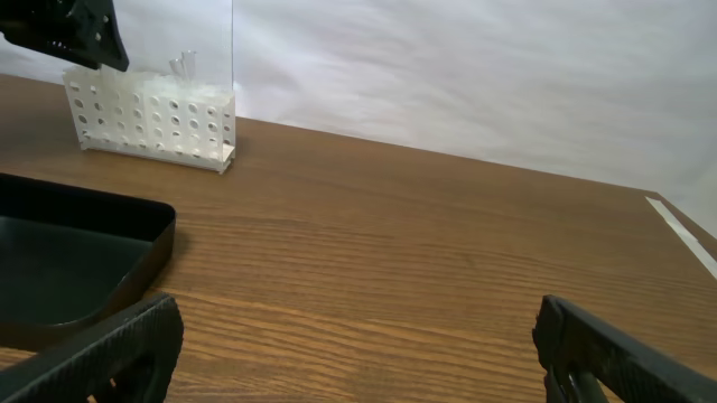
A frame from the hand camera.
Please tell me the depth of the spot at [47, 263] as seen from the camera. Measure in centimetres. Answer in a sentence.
Looking through the camera, the spot at [47, 263] is about 29.5 centimetres away.
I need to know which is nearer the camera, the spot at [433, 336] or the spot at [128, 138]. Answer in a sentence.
Between the spot at [433, 336] and the spot at [128, 138], the one that comes first in depth is the spot at [433, 336].
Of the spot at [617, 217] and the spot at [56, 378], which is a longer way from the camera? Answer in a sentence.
As for the spot at [617, 217] and the spot at [56, 378], the farther away is the spot at [617, 217].
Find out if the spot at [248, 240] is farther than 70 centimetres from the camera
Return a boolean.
false
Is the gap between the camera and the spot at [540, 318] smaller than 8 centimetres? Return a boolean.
false
